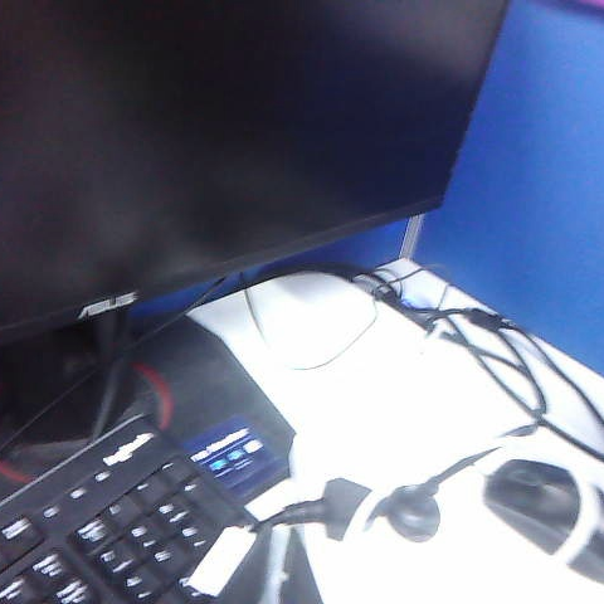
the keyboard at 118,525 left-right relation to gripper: left
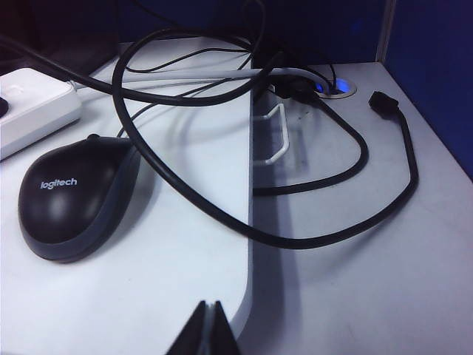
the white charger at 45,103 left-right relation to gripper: left
